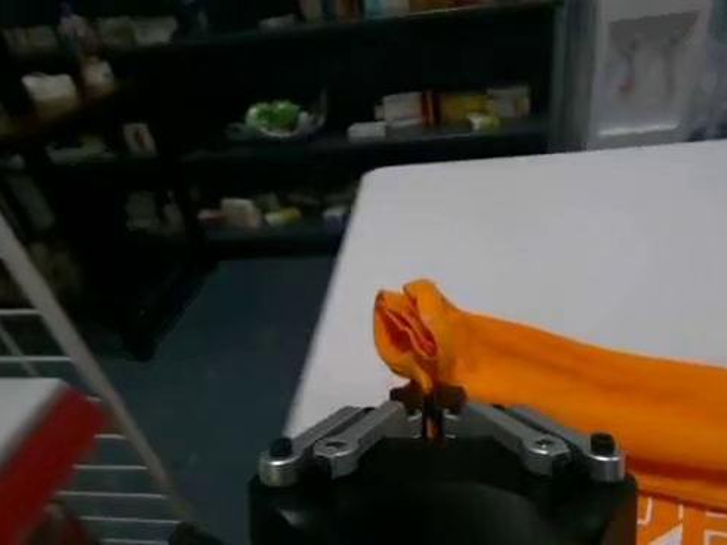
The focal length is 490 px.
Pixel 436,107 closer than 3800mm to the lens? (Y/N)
Y
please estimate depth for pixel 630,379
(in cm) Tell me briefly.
The camera sees pixel 630,379 at a depth of 26.0cm.
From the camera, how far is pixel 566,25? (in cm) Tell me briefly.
In camera coordinates, pixel 566,25 has a depth of 152.1cm.
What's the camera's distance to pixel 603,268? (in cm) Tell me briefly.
Seen from the camera, pixel 603,268 lies at a depth of 38.7cm.
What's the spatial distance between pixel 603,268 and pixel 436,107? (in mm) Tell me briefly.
The real-world distance between pixel 603,268 and pixel 436,107 is approximately 1508mm.
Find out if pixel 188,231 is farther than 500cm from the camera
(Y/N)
N
